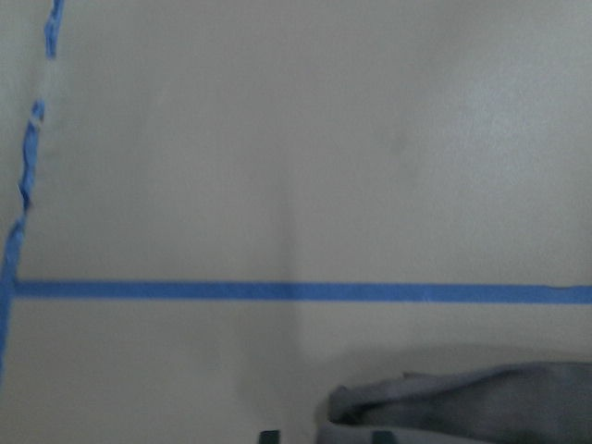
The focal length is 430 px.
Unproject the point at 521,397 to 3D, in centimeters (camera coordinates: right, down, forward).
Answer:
(11.3, 8.7, 21.6)

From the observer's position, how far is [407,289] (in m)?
0.238

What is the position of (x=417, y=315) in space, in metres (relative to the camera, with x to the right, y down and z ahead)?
(0.066, 0.050, 0.234)

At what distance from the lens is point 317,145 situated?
0.260 m

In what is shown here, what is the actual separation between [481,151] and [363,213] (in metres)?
0.081

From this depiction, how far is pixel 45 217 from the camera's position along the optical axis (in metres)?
0.253

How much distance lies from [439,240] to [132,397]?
0.188 m

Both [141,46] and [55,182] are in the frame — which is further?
[141,46]

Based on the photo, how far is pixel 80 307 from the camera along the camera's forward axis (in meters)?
0.240

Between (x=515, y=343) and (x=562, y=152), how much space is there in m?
0.117

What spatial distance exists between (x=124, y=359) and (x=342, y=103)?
19.4 centimetres

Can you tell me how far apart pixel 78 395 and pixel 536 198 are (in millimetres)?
277

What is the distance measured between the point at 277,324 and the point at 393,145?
0.125 metres

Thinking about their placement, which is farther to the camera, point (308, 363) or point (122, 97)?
point (122, 97)

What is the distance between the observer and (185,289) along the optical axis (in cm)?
24.1

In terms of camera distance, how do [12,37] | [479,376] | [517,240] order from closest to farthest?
1. [479,376]
2. [517,240]
3. [12,37]

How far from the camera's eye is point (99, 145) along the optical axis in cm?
26.3

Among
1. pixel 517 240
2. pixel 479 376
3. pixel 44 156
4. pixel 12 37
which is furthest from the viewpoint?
pixel 12 37

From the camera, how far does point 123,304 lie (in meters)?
0.240

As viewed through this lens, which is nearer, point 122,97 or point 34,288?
point 34,288

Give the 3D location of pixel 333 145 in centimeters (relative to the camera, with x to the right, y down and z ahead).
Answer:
(2.2, -4.8, 25.9)

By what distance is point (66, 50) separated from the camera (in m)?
0.280

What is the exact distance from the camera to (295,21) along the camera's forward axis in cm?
28.1
